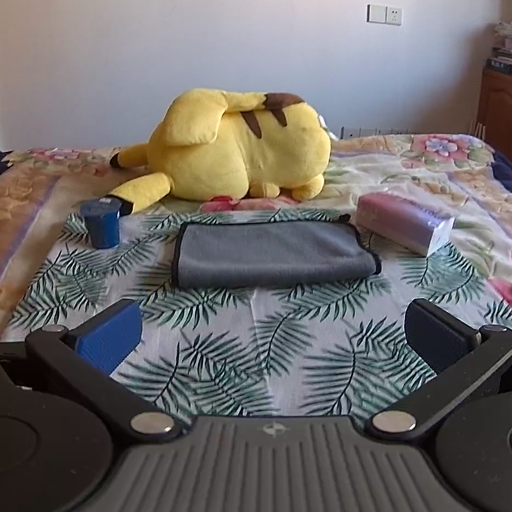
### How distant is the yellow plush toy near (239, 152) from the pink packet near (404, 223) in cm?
34.9 cm

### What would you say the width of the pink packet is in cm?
7.7 cm

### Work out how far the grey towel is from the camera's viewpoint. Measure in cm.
59.5 cm

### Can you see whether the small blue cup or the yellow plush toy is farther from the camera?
the yellow plush toy

